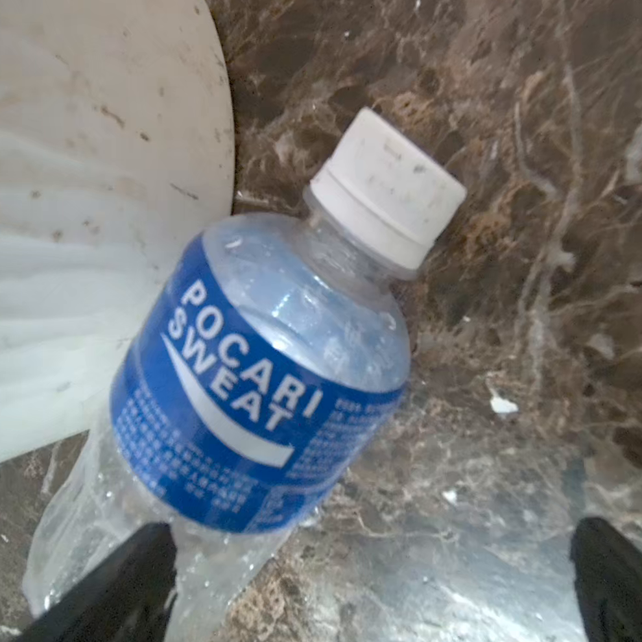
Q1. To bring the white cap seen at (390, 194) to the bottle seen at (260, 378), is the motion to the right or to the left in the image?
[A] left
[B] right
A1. [A] left

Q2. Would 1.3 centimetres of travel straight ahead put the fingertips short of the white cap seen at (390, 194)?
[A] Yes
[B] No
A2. [A] Yes

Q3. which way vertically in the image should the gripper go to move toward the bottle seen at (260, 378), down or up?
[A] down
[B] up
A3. [B] up

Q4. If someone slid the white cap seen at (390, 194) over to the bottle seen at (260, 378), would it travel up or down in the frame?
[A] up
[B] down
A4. [B] down

